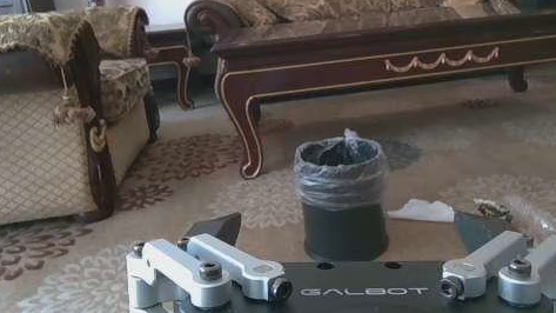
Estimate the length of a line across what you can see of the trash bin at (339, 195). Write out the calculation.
Actual size ≈ 20.0 cm
Edge pixels: (299, 195), (381, 195)
Size in pixels = 381 - 299 = 82 px
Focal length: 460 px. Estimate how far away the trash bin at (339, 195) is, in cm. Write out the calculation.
Depth = focal length × actual size / size in pixels = 460 × 20.0 / 82 = 112.2 cm
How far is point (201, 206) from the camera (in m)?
1.548
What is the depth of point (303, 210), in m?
1.165
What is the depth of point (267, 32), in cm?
193.9
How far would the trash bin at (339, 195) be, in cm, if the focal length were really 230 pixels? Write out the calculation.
Depth = focal length × actual size / size in pixels = 230 × 20.0 / 82 = 56.1 cm
